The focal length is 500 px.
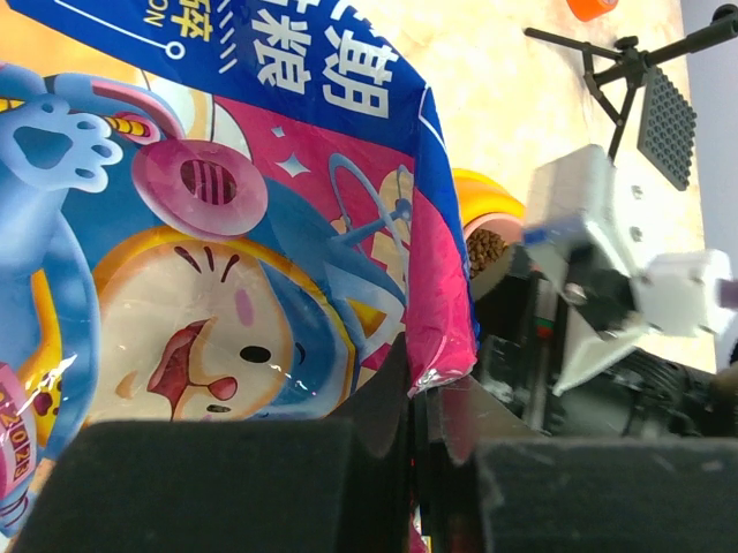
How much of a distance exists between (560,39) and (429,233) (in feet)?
1.566

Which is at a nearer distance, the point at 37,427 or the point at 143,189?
the point at 37,427

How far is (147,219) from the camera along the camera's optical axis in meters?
0.208

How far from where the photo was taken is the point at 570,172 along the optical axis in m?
0.156

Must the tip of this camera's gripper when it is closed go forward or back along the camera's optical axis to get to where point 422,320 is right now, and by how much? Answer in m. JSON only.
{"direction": "back", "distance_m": 0.038}

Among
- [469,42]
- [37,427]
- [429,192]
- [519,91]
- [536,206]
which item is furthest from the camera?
[519,91]

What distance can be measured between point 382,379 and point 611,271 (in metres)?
0.077

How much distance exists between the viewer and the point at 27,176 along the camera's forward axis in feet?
0.630

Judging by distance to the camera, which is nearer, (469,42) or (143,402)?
(143,402)

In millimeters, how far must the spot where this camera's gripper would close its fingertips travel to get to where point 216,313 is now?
100

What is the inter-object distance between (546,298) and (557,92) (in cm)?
41.1

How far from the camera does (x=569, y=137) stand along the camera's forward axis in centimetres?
52.7

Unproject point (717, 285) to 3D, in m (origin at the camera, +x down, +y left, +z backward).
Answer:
(0.002, -0.087, -0.115)

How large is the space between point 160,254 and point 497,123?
355 millimetres

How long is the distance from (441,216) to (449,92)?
1.141ft

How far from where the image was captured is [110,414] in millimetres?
195

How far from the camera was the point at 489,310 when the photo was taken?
8.58 inches

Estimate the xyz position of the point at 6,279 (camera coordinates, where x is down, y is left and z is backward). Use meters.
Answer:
(0.001, 0.125, -0.186)

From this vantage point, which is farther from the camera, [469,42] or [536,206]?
[469,42]

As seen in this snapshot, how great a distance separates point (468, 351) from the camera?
0.107 meters

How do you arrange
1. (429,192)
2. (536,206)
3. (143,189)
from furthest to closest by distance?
(143,189) → (536,206) → (429,192)

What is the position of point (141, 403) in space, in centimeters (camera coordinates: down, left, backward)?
(4.8, 8.6, -19.9)

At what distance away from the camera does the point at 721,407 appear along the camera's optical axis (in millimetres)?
168

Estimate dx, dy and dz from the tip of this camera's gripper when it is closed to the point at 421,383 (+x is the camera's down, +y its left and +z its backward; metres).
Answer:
(0.002, 0.006, 0.048)

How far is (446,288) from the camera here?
0.364 ft

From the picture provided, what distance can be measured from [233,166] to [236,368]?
8.2 cm

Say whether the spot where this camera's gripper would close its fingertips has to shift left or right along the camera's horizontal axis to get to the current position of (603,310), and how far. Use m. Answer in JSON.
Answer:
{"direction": "right", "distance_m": 0.055}
